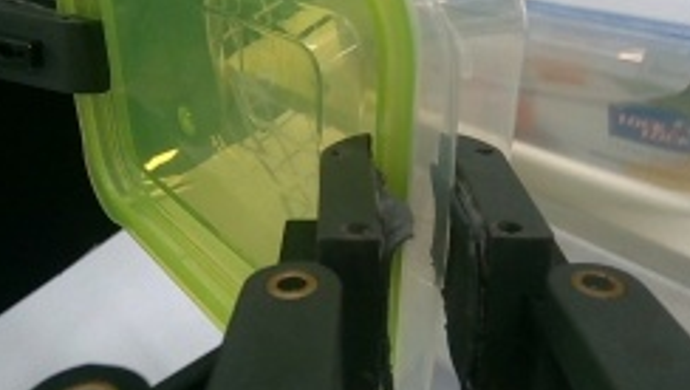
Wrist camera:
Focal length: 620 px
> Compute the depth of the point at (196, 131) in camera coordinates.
About 19.5 cm.
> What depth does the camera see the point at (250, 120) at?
About 17.9 cm.
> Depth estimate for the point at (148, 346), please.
About 49.3 cm.
